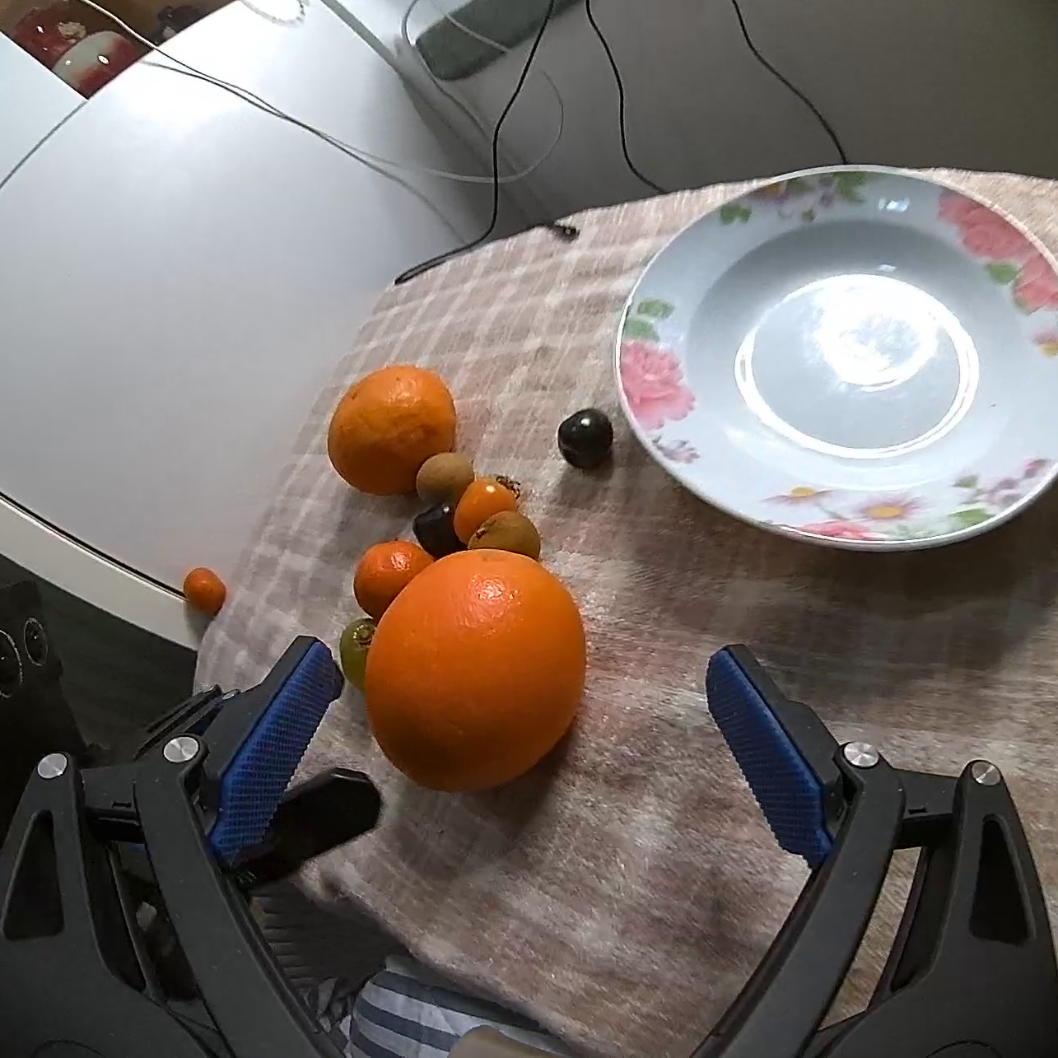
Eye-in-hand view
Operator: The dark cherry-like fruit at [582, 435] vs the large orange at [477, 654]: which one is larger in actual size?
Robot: the large orange
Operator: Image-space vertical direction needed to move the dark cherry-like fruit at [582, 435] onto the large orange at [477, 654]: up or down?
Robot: down
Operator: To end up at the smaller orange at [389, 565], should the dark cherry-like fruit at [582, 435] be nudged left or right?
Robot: left
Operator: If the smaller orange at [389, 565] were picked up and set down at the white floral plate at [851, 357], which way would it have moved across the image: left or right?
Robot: right
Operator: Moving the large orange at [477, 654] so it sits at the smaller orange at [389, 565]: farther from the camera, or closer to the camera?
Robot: farther
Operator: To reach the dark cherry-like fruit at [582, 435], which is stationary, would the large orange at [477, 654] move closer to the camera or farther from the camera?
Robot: farther
